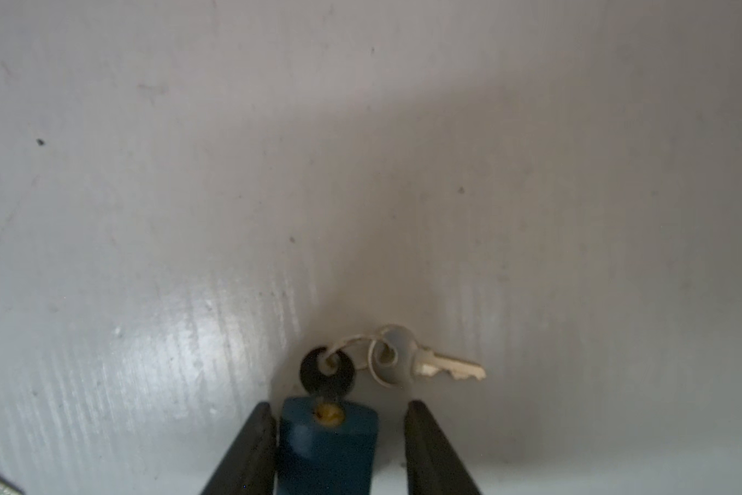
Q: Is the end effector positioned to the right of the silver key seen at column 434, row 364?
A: no
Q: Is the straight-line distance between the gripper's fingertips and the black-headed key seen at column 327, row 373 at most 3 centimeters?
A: yes
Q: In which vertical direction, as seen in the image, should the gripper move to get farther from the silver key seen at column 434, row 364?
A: down
